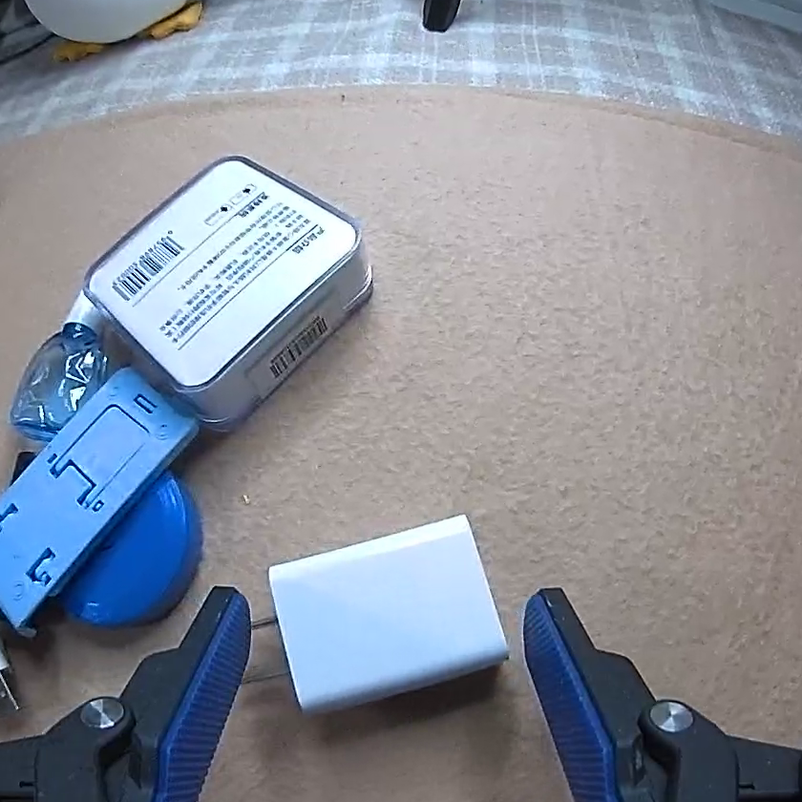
Which border of the frame, right or left, lies furthest from the blue disc?
right

Imagine a barrier running down the right edge of the frame. Which would be nearer to it sideways, the white charger block at (387,625) or the blue disc?
the white charger block

